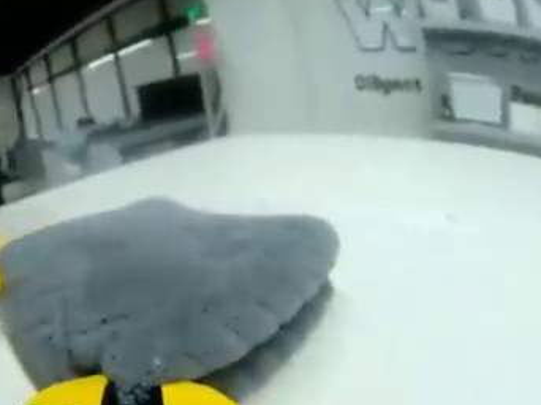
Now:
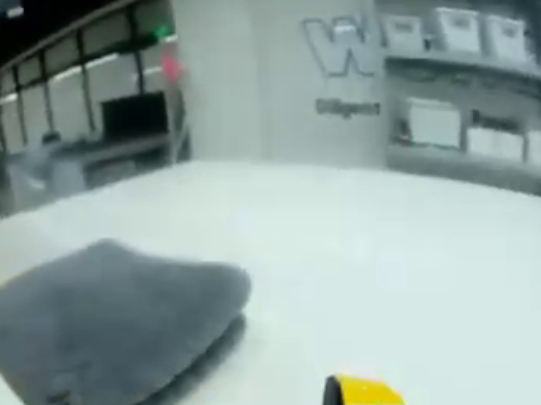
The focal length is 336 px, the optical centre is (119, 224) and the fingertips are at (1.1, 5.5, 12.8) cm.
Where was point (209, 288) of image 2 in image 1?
[289, 243]
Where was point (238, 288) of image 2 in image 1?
[326, 244]
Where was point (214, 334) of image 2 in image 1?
[300, 298]
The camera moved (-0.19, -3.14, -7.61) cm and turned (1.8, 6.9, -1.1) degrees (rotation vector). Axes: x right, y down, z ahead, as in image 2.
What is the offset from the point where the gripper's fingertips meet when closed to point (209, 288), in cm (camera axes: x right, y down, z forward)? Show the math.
Match in image 1: (289, 243)
Lens distortion: noticeable, but triangulation still works here
Corrected for the turn = (289, 243) rotated by (-1.8, -6.9, 1.1) degrees = (241, 255)
Shift in y = 255 - 288 = -33 px
Pixels from centre = 255 - 224 = 31 px
Depth = (focal length * move down - pixels from centre * move ahead) / shift = (336 * (-3.14) - 31 * (-7.61)) / (-33) = (-1055.04 - (-235.91)) / (-33) = -819.13 / (-33) = 24.8 cm
Right of the camera ~ 6.8 cm
Down from the camera ~ 5.0 cm
From the fingertips = (right, down, depth) - fingertips = (6.8, 5.0, 24.8) - (1.1, 5.5, 12.8) = (5.7, -0.5, 12.0) cm
Between the fingers? no
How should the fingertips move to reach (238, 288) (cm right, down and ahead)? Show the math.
Match in image 1: (326, 244)
Lens distortion: too large to triangulate
Depth by eye ~ 24.7 cm
Right of the camera ~ 9.2 cm
Down from the camera ~ 5.0 cm
From the fingertips = (right, down, depth) - fingertips = (9.2, 5.0, 24.7) - (1.1, 5.5, 12.8) = (8.1, -0.5, 11.9) cm
Between the fingers? no
